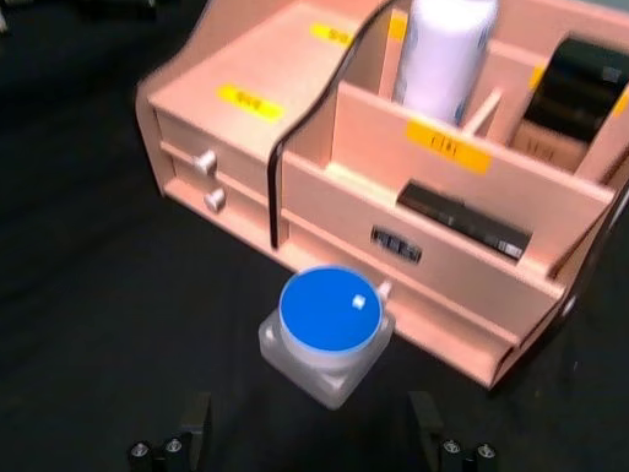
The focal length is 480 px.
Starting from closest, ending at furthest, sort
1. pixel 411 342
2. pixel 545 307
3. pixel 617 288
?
pixel 545 307 < pixel 411 342 < pixel 617 288

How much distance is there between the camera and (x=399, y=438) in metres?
0.264

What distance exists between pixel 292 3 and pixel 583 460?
0.378 metres

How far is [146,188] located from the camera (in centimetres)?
37.6

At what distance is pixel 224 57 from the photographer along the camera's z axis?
13.73 inches

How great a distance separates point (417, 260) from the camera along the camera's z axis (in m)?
0.261

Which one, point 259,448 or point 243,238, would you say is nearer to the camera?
point 259,448

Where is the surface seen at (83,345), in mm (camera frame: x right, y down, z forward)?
(-143, 68, 289)

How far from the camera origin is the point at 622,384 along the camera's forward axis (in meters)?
0.291

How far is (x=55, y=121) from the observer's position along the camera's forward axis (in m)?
0.425

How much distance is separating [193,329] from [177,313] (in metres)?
0.016

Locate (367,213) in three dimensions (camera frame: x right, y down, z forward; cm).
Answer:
(2.8, -1.2, 26.2)

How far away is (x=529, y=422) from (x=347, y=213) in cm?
15.5

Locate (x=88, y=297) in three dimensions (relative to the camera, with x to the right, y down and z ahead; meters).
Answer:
(-0.150, 0.041, 0.311)

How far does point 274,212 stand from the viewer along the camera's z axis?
0.304 metres

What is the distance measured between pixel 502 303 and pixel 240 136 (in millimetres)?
175

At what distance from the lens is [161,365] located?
0.284 metres

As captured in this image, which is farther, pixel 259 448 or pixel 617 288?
pixel 617 288

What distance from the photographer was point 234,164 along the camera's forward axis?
12.11 inches

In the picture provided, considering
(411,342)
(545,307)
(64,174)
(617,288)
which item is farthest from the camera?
(64,174)

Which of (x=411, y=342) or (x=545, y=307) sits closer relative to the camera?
(x=545, y=307)

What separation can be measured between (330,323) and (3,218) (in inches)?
10.66

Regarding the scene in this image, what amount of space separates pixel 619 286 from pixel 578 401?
0.098 m
